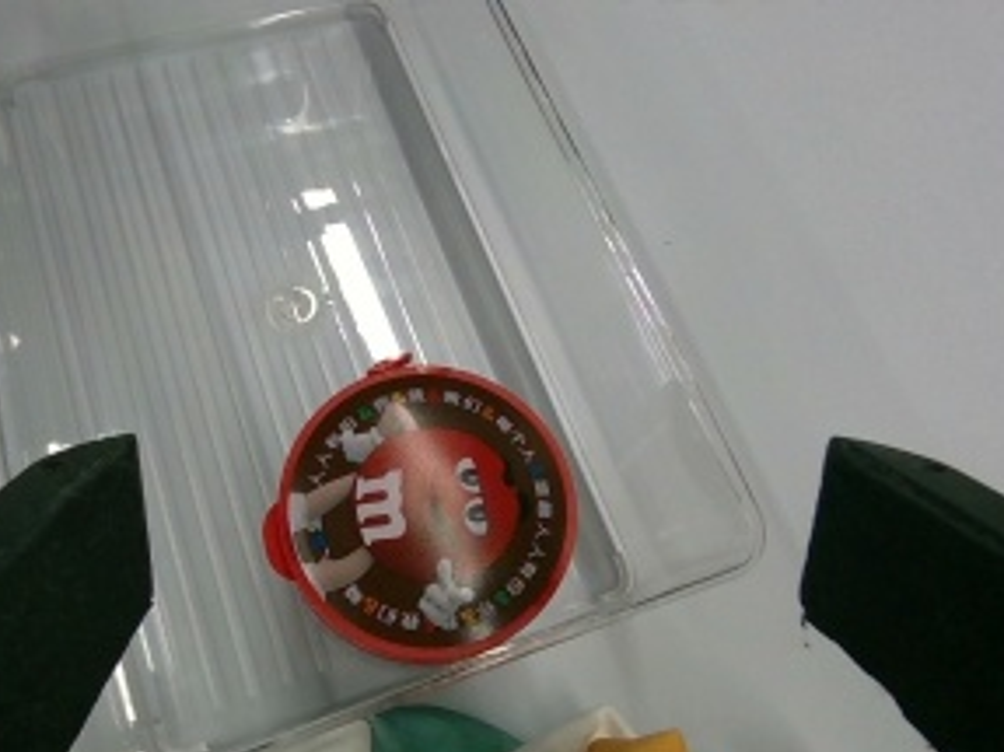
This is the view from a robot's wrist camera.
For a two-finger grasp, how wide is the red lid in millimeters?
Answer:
About 62 mm
